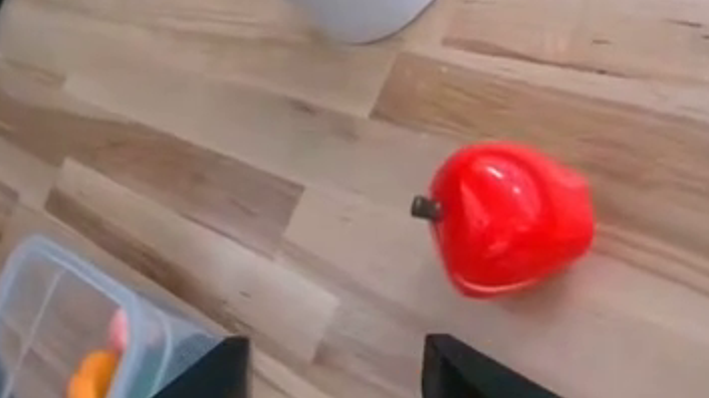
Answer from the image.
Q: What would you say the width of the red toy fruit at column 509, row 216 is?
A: about 2.3 inches
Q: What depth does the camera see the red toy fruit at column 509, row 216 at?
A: about 9.0 inches
